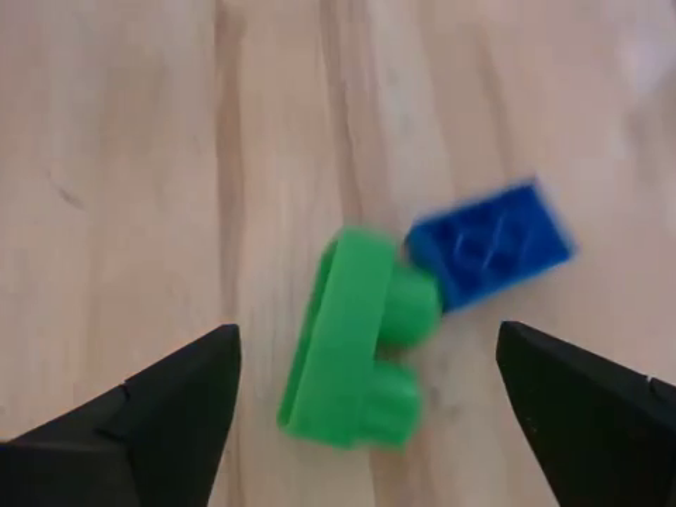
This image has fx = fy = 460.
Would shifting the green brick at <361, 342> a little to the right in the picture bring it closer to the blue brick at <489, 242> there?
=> yes
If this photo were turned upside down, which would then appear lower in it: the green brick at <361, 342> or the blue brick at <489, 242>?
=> the blue brick
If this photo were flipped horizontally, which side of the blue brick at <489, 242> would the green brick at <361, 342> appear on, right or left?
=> right
